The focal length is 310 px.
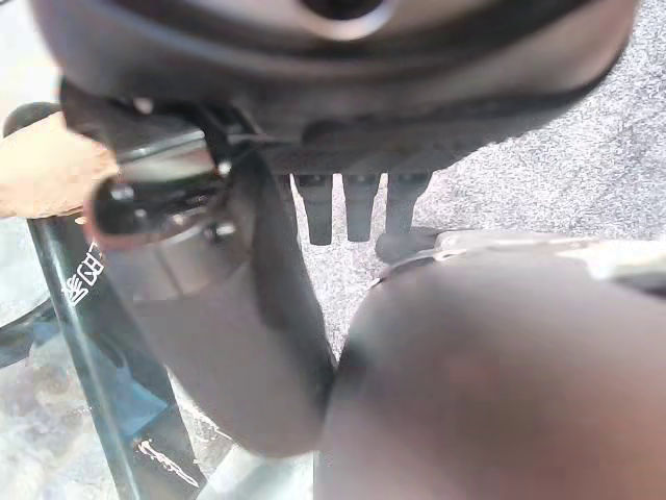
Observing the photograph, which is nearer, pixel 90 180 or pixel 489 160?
pixel 90 180

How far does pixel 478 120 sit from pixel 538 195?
602mm

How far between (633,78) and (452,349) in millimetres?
664

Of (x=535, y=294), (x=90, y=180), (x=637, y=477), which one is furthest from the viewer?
(x=90, y=180)

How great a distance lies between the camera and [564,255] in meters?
0.154

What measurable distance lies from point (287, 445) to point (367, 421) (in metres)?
0.035

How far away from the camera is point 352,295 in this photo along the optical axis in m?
0.672

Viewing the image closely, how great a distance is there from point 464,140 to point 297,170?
1.43 inches

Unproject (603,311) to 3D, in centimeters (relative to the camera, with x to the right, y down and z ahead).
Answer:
(7.5, 1.4, 8.5)

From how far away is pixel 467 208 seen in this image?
594 millimetres

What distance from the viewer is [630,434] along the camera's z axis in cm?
6.2

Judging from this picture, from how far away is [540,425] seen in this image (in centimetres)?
6.9

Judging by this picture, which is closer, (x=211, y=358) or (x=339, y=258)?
(x=211, y=358)

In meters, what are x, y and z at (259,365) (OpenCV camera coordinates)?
(-0.017, 0.026, 0.077)

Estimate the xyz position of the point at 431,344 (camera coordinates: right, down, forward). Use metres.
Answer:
(0.029, 0.024, 0.088)

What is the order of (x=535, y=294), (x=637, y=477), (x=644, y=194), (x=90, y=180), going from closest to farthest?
(x=637, y=477) → (x=535, y=294) → (x=90, y=180) → (x=644, y=194)

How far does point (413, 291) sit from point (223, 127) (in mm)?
77

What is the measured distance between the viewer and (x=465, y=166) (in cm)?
58.7

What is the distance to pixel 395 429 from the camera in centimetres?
7.6

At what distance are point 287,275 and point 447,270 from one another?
0.205ft

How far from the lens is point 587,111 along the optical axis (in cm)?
50.7

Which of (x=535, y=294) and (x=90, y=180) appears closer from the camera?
(x=535, y=294)

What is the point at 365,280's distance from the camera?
657 millimetres
